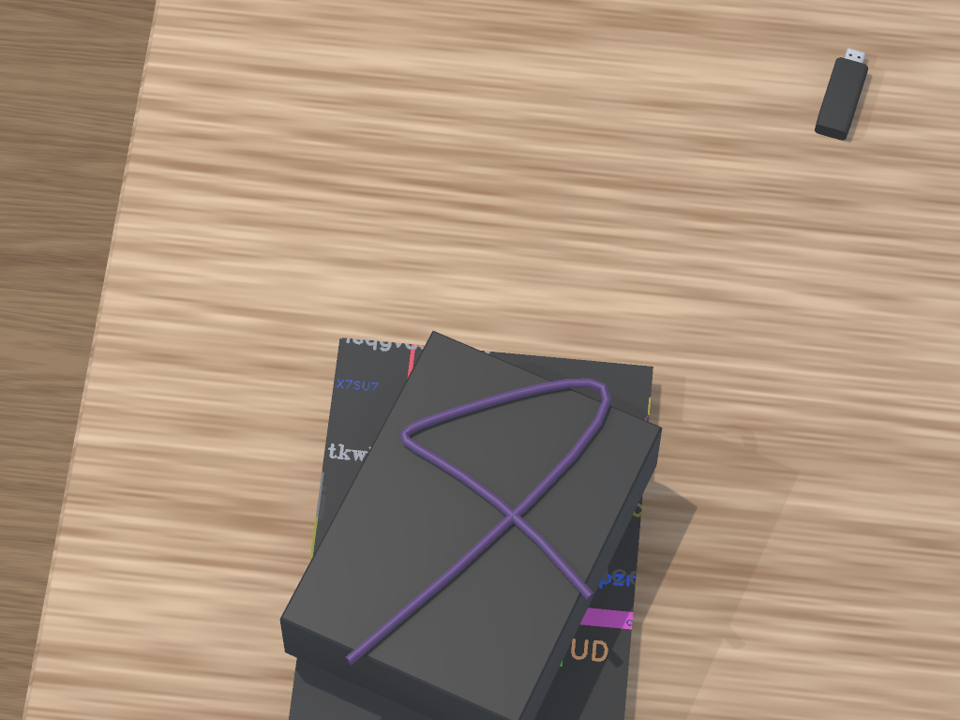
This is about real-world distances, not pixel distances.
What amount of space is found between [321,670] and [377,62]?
0.274 metres

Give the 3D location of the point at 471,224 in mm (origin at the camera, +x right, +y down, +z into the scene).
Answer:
(-4, -55, 1198)

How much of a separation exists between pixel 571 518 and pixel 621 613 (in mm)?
48

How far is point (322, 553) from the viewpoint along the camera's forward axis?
108.3cm

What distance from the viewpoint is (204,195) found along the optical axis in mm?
1204

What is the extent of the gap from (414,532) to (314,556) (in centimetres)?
3.8

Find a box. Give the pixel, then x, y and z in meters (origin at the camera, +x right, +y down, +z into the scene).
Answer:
(436, 518), at (-0.016, 0.059, 1.089)

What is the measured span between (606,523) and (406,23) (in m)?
0.264

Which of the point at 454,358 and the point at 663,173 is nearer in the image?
the point at 454,358

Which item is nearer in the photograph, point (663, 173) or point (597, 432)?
point (597, 432)

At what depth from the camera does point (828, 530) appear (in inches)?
44.92

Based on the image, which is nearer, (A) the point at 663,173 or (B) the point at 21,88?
(A) the point at 663,173

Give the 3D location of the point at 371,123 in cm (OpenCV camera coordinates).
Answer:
(-4.5, -9.8, 121.9)

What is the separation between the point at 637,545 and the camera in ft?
3.690

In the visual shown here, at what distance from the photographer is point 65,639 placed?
1.119 meters

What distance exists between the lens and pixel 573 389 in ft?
3.783

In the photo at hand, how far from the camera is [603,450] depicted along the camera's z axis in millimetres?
1102

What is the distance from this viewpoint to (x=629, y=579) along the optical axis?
3.670 feet
